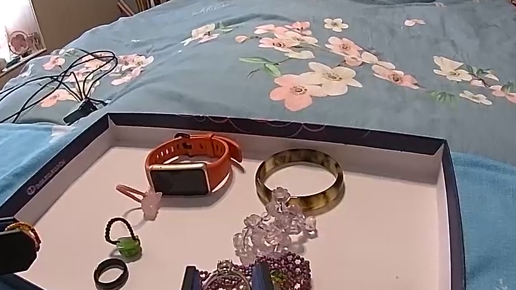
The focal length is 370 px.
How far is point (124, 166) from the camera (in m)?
0.310
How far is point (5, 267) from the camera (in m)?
0.133
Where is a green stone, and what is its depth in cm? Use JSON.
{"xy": [130, 248], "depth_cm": 22.1}
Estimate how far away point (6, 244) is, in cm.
13.4
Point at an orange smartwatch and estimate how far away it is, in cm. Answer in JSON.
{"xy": [189, 171], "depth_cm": 25.0}
